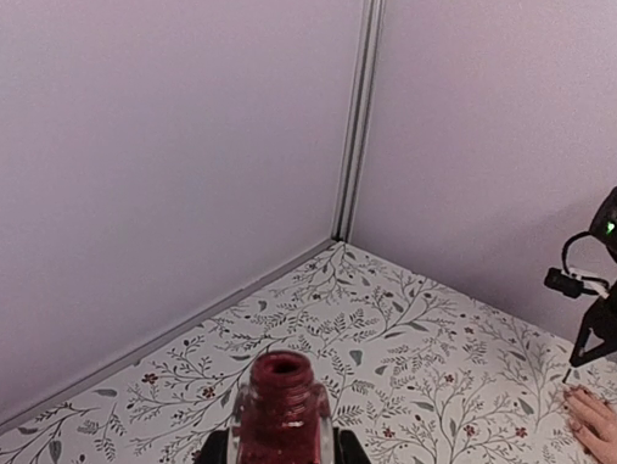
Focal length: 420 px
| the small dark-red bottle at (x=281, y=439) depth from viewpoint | 3.0 inches |
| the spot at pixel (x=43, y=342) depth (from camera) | 15.2 inches |
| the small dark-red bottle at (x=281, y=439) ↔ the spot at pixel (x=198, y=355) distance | 18.4 inches |
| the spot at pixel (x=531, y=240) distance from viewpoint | 26.5 inches |
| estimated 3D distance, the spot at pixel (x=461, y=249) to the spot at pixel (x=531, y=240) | 5.4 inches |
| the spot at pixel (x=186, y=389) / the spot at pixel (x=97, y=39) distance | 15.6 inches |
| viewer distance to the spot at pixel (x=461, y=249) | 29.8 inches |
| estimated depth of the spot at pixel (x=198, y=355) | 20.0 inches |
